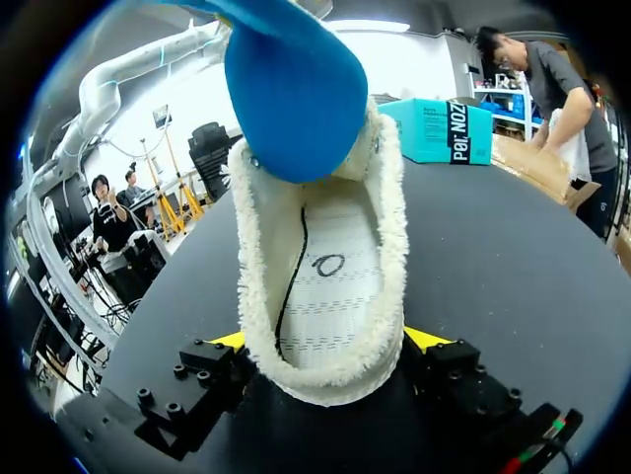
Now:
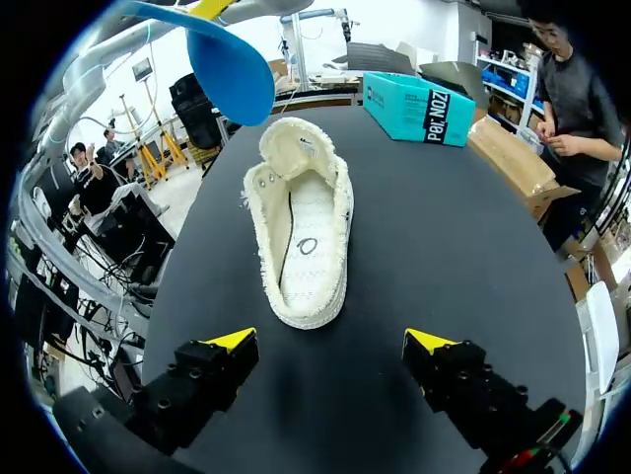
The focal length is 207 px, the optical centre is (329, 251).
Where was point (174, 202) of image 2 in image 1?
hidden
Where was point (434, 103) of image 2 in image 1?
[453, 116]
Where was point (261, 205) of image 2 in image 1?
[256, 189]
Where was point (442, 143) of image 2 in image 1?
[468, 163]
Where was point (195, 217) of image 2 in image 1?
[189, 246]
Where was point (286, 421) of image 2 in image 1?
out of view
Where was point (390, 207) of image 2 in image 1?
[439, 219]
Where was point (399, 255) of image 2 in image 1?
[470, 271]
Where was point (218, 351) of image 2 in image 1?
on the gripper
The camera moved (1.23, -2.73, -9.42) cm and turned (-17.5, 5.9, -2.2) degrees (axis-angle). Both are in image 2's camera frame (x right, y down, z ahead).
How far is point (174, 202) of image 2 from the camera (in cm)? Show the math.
Same point in image 1: hidden, so can't triangulate
Depth by eye ~ 174.4 cm
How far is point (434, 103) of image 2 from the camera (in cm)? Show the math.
Same point in image 1: (453, 116)
Lens distortion: too large to triangulate
Depth by eye ~ 33.4 cm
